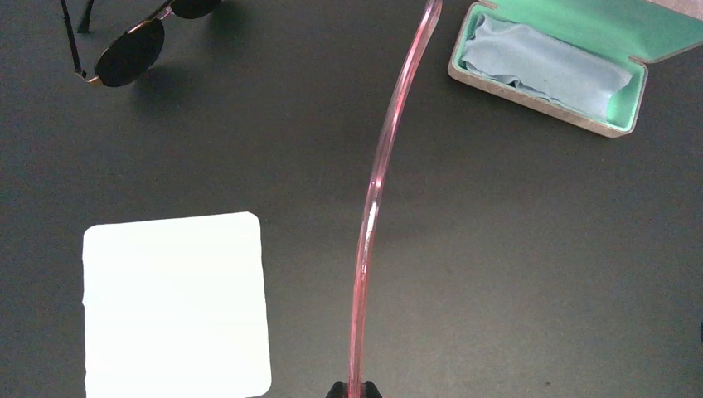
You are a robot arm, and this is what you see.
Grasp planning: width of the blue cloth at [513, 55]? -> about 4.9 centimetres
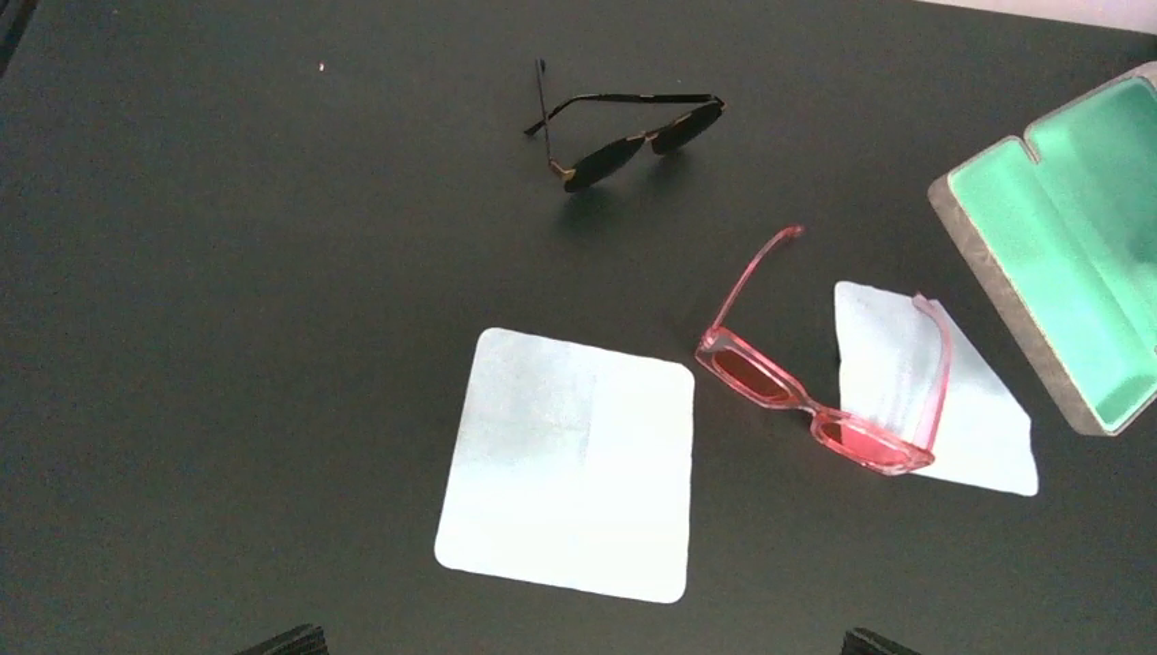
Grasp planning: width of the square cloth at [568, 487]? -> about 13.5 centimetres
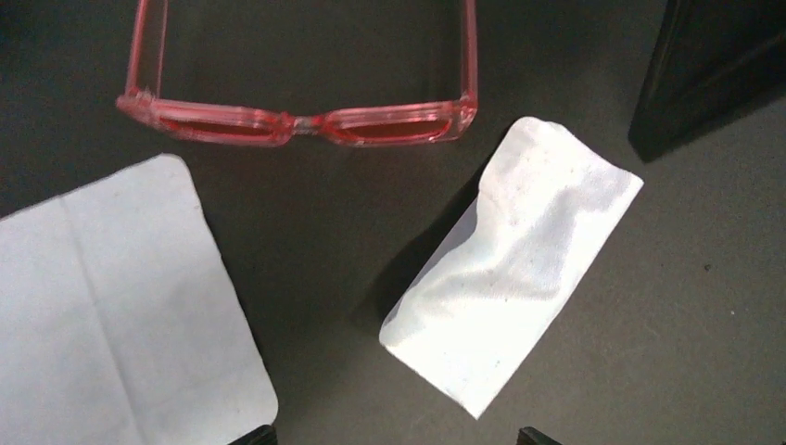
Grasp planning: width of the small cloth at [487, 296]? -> about 6.4 centimetres
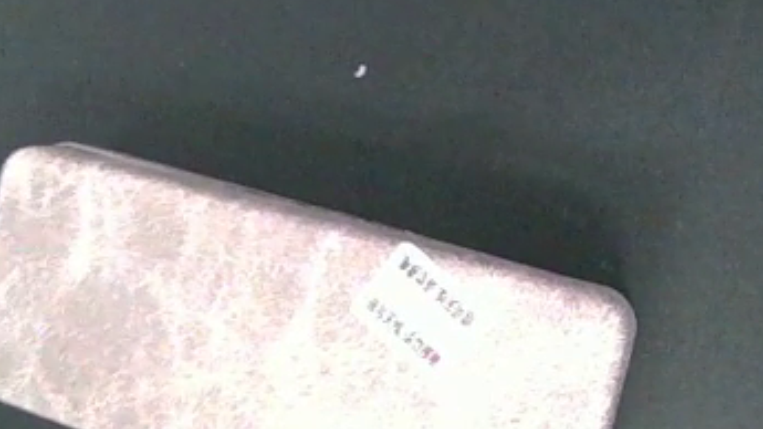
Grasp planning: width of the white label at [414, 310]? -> about 2.6 centimetres
